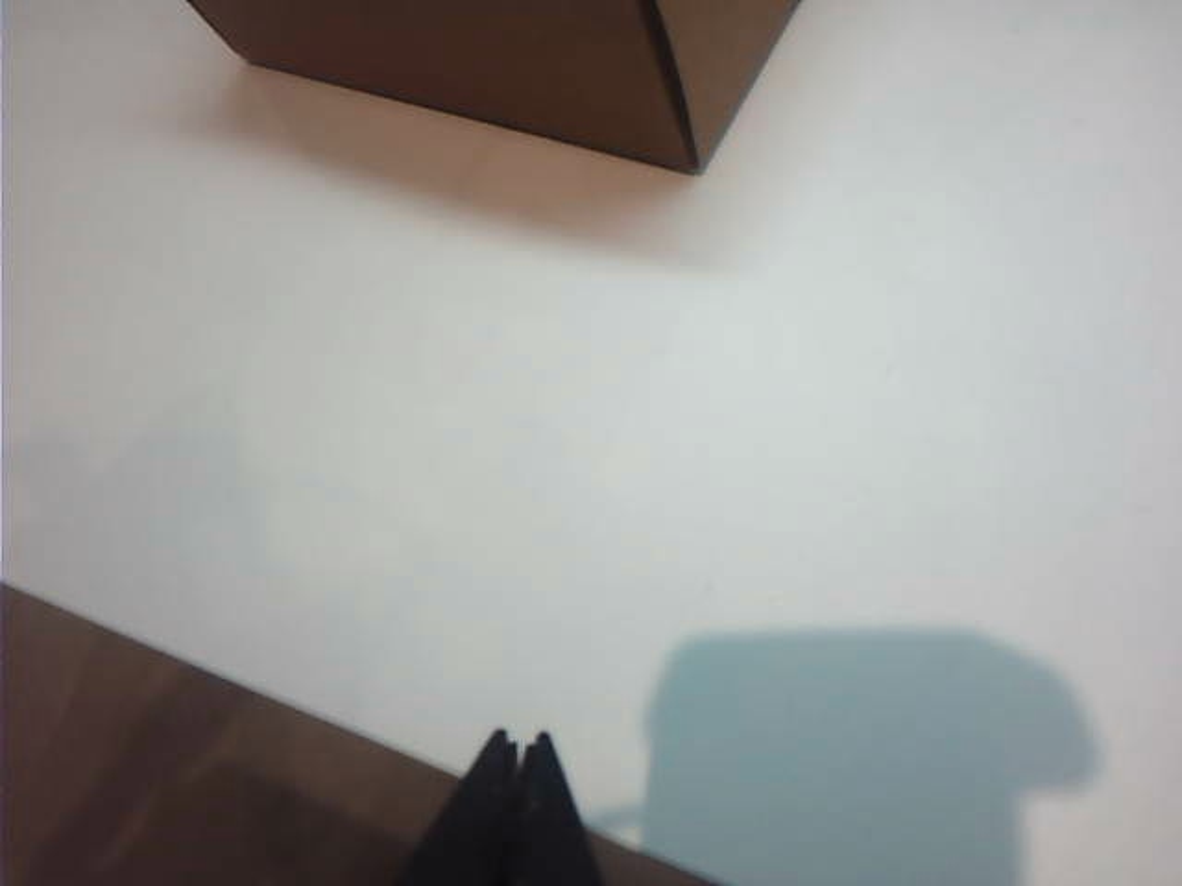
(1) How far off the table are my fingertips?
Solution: 9.3 cm
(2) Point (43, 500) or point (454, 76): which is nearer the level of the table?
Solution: point (43, 500)
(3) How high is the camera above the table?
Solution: 18.7 cm
